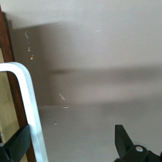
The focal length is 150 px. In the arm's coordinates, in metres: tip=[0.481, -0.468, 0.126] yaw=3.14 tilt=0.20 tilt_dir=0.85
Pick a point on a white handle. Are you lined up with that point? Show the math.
White handle: pixel (29, 101)
Where the gripper would land: (84, 88)
Error right in the image ≈ -0.039 m
Error up in the image ≈ 0.038 m (measured in the arm's xy plane; from this camera angle, the point appears below the landing spot)
Image right, in the arm's axes = (cos(yaw), sin(yaw)) = (cos(3.14), sin(3.14)) = (-1.000, 0.002)
Image up, in the arm's axes = (-sin(yaw), cos(yaw)) = (-0.002, -1.000)
Move = error right × image right + error up × image up = -0.039 × (-1.000, 0.002) + 0.038 × (-0.002, -1.000) = (0.039, -0.038) m
Target = tip + move = (0.481, -0.468) + (0.039, -0.038) = (0.520, -0.506) m
Distance to move = √(0.039² + (-0.038)²) = 0.054 m
Lined up (within 0.02 m)? 0.054 ≥ 0.02, so no
